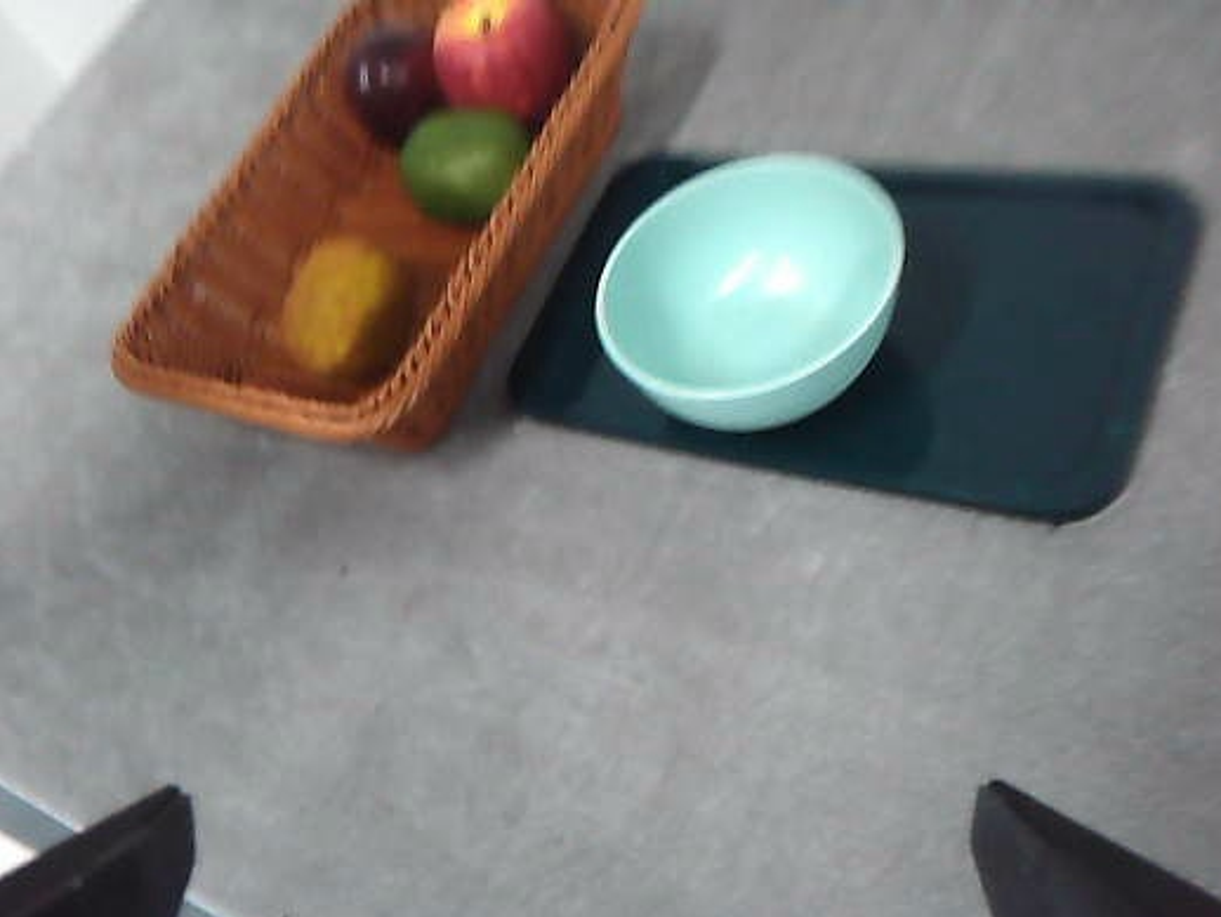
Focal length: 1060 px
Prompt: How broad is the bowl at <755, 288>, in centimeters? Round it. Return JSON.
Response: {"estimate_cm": 12}

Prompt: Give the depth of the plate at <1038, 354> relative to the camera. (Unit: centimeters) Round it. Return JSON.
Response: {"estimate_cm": 41}

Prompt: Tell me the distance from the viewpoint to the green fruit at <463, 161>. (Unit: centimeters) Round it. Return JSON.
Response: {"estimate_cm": 51}

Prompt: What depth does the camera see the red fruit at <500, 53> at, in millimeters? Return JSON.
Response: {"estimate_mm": 512}

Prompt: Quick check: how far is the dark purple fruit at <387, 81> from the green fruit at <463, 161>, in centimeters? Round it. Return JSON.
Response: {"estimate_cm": 8}

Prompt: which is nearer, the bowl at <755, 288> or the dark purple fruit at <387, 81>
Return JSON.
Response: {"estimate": "bowl"}

